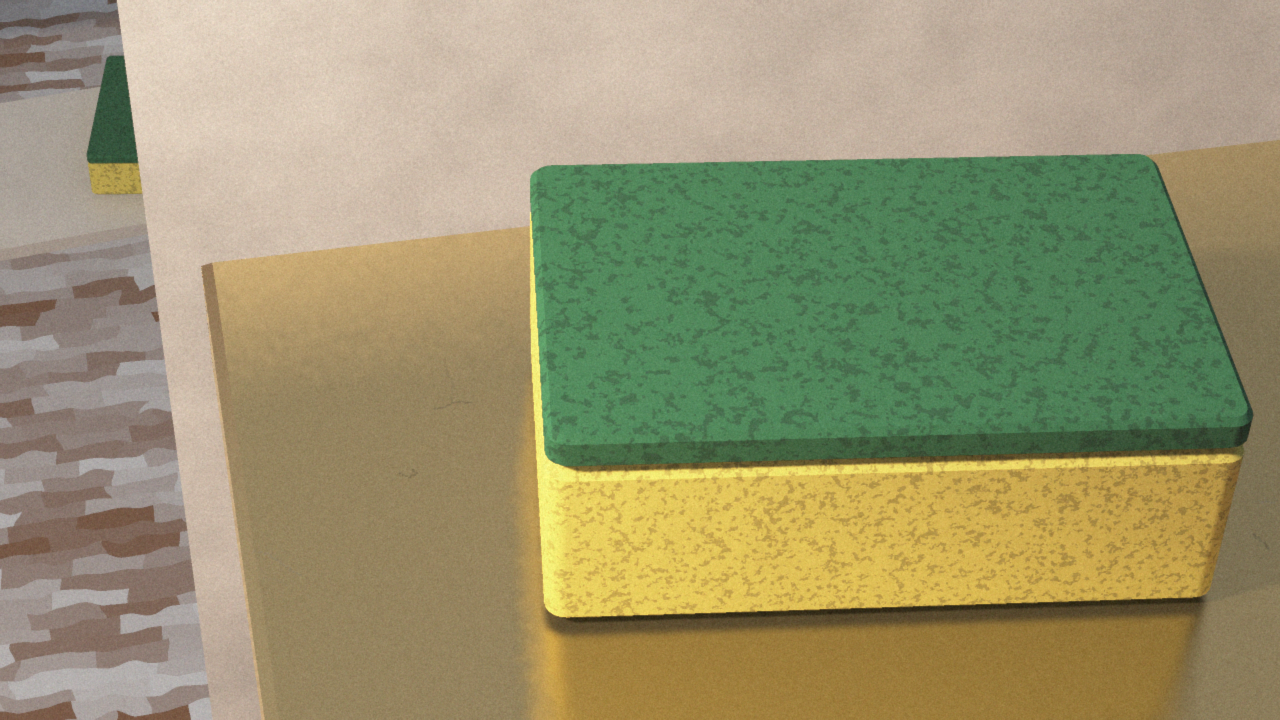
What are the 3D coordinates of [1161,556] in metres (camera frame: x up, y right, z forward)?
(-0.029, 0.077, 0.362)

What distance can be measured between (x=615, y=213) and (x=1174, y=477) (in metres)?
0.09

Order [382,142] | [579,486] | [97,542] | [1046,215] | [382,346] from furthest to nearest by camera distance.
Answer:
[97,542], [382,142], [382,346], [1046,215], [579,486]

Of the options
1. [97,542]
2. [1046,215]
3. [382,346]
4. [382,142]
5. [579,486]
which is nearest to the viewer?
[579,486]

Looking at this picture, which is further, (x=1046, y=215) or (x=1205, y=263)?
(x=1205, y=263)

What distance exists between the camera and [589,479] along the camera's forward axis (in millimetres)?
345

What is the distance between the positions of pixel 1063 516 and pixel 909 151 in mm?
317

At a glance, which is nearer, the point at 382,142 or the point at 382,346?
the point at 382,346

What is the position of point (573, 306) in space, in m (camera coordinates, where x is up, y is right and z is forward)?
(0.008, -0.010, 0.361)

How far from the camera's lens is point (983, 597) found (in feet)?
1.20

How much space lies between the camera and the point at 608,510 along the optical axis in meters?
0.35

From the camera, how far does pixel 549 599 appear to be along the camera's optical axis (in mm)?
361

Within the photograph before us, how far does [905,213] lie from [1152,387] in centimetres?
5.2

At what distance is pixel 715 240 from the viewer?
37.5 centimetres

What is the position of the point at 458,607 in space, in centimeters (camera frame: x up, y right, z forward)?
(-3.7, -2.7, 36.6)

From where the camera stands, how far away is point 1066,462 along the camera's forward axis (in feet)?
1.15

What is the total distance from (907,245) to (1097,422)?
46 mm

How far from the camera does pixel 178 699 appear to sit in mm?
1183

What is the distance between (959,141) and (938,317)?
0.31 meters

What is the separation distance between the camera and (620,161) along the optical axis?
64.3cm

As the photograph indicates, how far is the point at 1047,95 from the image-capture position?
0.66m

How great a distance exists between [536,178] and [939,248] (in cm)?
6.4
